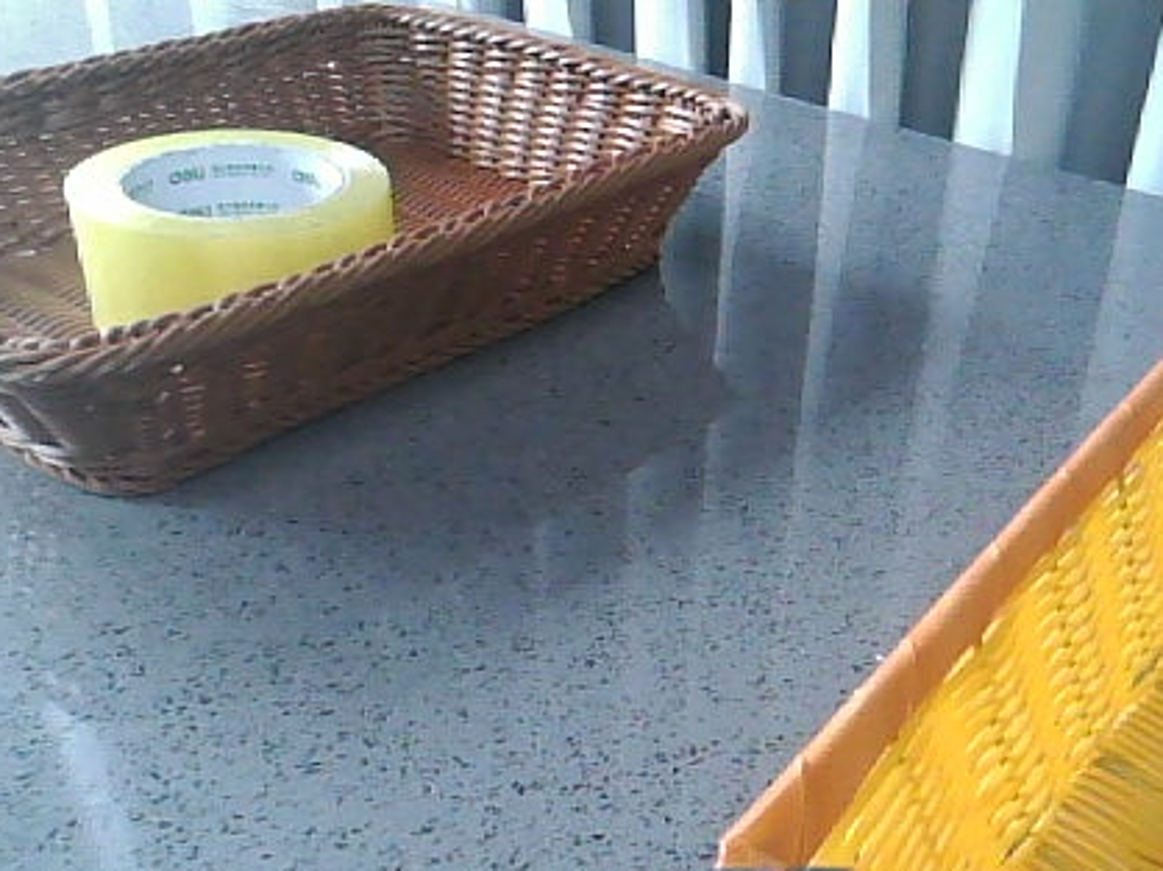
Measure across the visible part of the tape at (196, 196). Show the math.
True size: about 11.4 cm
Opposite edges: (75, 246), (382, 169)
Size in pixels = sqrt((382 - 75)^2 + (246 - 169)^2) = 317 px
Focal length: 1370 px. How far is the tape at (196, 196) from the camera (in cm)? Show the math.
Depth = focal length * true size / size in pixels = 1370 * 11.4 / 317 = 49.3 cm
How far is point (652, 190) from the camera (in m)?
0.566
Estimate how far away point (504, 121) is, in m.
0.670
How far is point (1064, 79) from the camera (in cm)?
74.6
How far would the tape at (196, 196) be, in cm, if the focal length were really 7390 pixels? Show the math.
Depth = focal length * true size / size in pixels = 7390 * 11.4 / 317 = 265.8 cm
